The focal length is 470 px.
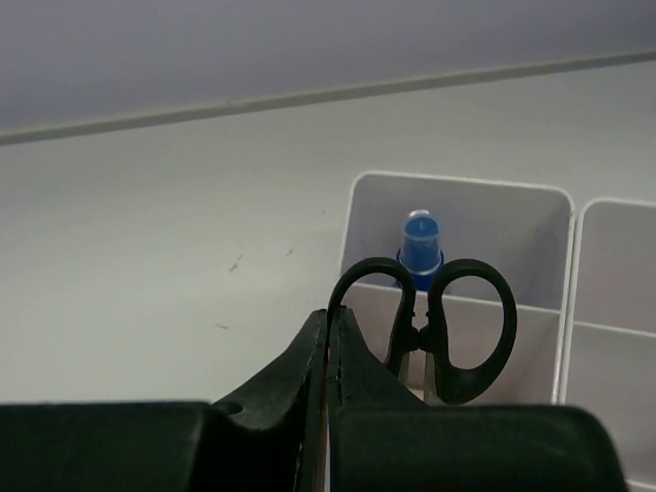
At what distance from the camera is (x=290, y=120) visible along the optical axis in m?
0.47

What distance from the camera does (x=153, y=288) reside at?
0.36 meters

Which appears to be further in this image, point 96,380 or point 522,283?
point 96,380

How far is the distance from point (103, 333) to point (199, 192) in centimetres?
14.5

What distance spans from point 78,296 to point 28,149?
23.3 centimetres

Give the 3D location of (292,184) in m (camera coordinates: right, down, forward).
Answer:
(-0.031, -0.053, 0.413)

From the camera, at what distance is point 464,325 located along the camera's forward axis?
0.20 meters

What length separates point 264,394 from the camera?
82mm

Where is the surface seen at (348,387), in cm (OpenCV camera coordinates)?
(0.4, 2.6, 8.5)

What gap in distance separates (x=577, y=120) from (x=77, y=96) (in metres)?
0.51

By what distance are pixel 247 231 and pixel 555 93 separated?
1.039 ft

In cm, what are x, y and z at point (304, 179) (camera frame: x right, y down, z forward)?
(-2.0, -5.8, 41.4)

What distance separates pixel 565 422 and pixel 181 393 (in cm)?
31.0

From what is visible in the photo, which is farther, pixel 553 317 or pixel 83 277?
pixel 83 277

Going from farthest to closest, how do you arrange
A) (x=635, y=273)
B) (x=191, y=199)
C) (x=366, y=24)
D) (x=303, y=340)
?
(x=366, y=24)
(x=191, y=199)
(x=635, y=273)
(x=303, y=340)

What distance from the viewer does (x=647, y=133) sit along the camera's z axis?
38.6 cm

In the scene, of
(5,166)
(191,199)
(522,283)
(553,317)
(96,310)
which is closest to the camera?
(553,317)

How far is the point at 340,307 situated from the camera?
144mm

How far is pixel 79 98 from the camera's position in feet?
1.70

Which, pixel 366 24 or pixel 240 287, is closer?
pixel 240 287

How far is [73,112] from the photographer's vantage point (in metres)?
0.53

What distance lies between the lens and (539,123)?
0.41 meters

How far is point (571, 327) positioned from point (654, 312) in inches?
2.92
